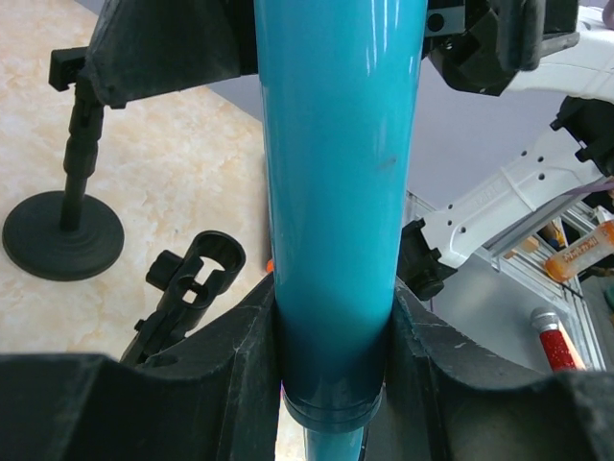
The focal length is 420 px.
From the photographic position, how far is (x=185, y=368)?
7.0 cm

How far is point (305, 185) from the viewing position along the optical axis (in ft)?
0.289

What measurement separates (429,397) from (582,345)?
3.113ft

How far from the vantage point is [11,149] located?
49.3 centimetres

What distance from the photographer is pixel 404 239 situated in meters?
0.531

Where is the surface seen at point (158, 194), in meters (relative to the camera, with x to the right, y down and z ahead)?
(-0.193, -0.047, 0.554)

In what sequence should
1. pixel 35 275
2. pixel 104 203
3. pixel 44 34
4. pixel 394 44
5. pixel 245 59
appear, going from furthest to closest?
pixel 44 34 → pixel 104 203 → pixel 35 275 → pixel 245 59 → pixel 394 44

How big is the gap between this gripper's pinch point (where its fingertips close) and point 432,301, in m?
0.574

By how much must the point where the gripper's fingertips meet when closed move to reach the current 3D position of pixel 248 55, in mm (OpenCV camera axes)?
(-33, -91, 21)

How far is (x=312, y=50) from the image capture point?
2.94 inches

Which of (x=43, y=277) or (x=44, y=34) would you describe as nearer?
(x=43, y=277)

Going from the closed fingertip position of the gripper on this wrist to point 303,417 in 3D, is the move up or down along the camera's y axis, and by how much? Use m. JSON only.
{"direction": "down", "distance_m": 0.036}

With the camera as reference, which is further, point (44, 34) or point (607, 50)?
point (44, 34)

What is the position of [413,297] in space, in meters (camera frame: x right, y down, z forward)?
(0.030, 0.019, 0.115)

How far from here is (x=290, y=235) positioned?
96 mm

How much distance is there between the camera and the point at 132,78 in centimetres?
11.3

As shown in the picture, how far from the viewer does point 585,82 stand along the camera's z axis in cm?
31.0

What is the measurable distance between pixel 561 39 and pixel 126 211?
496 mm

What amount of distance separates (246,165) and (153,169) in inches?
5.78

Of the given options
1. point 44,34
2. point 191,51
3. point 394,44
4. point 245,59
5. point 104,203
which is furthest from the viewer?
point 44,34

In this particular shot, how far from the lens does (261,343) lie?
94mm

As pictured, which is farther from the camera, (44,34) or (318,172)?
(44,34)

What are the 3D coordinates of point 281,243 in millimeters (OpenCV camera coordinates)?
(-6, 3, 100)

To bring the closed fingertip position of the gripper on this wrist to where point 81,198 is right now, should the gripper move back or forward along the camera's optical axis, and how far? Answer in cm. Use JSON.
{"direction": "forward", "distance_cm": 26.6}

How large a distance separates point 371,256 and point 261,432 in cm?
4.8

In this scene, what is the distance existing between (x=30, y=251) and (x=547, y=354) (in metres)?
0.803

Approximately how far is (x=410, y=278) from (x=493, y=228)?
11.8cm
